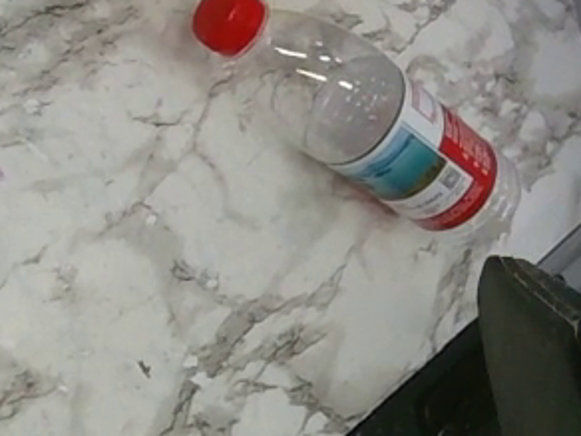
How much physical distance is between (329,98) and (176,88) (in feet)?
0.270

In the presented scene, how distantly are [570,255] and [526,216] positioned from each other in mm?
66

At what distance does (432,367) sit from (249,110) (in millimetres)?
204

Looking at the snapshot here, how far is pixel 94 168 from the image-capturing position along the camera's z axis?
1.209ft

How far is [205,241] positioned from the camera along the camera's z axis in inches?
16.17

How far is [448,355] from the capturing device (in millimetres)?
546

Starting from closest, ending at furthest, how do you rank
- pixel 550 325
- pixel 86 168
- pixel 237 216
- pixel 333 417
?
pixel 550 325, pixel 86 168, pixel 237 216, pixel 333 417

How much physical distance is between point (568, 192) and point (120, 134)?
42.5cm

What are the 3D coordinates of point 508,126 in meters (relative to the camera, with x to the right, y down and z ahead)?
(0.158, -0.067, 0.625)

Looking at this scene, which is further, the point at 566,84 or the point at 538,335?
the point at 566,84

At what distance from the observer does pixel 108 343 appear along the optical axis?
36.7cm

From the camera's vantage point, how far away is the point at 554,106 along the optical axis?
0.681m

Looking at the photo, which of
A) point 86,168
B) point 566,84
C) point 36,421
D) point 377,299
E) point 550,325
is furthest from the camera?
point 566,84

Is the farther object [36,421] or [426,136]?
[426,136]

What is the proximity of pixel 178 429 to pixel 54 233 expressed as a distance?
0.106 m

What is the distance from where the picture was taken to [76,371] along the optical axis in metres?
0.355

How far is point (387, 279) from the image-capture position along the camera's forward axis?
1.669ft

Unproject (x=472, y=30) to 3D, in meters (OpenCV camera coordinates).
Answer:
(0.128, -0.132, 0.604)

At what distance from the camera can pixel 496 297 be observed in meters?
0.143

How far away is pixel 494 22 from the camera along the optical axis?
62.6 centimetres

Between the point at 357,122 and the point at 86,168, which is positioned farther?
the point at 357,122

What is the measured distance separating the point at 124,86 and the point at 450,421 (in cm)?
28.9

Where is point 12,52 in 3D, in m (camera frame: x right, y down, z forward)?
(-0.112, -0.067, 0.344)
